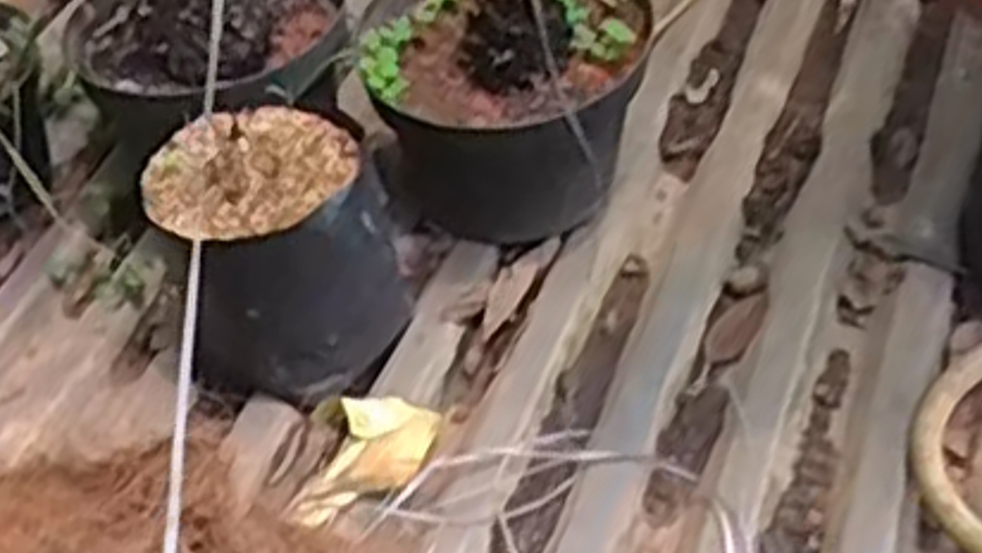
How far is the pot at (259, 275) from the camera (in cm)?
100.4
